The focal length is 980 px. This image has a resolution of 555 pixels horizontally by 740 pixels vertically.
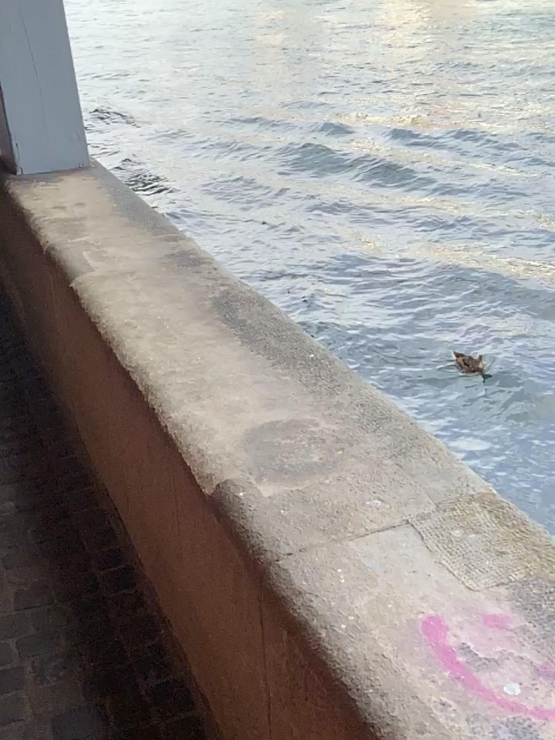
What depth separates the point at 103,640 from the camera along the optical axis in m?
2.23

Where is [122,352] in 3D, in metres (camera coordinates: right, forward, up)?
(-0.34, 2.22, 0.04)

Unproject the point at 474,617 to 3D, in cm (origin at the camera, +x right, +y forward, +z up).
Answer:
(26, 128, -32)

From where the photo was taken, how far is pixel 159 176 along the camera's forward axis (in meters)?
3.59

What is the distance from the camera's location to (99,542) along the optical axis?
2591mm

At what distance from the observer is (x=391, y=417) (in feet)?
5.93

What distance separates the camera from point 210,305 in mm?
2414

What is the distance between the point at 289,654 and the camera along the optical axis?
1368mm

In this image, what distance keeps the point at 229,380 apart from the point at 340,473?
45cm

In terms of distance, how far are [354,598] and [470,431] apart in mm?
550

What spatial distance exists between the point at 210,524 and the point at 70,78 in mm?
2760

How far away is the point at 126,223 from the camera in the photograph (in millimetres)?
3144

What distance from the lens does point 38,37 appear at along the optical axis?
379 centimetres

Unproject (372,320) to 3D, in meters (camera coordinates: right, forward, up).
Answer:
(0.22, 2.25, 0.11)

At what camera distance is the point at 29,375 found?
3.68 meters
